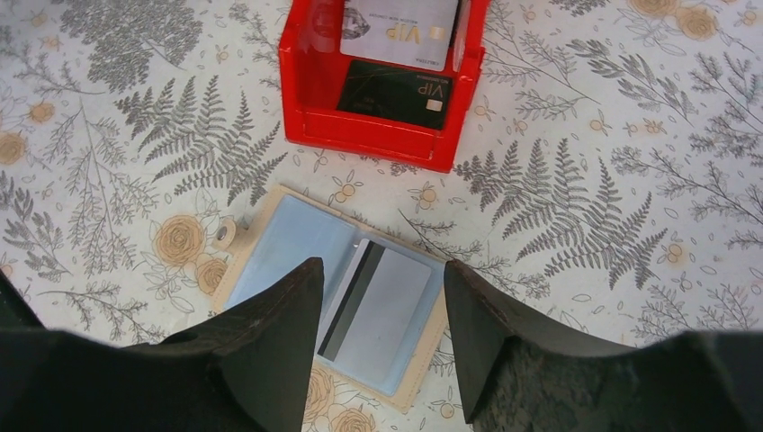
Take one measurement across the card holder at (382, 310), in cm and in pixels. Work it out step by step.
Actual span ≈ 16.0 cm
Edge pixels: (222, 236), (437, 343)
Span in pixels = sqrt((437 - 222)^2 + (343 - 236)^2) = 240 px
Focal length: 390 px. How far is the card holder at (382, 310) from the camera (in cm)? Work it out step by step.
Depth = focal length * actual span / span in pixels = 390 * 16.0 / 240 = 26.0 cm
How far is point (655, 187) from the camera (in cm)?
28.4
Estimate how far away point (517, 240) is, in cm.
28.2
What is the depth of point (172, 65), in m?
0.330
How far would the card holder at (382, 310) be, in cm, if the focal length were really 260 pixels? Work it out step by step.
Depth = focal length * actual span / span in pixels = 260 * 16.0 / 240 = 17.3 cm
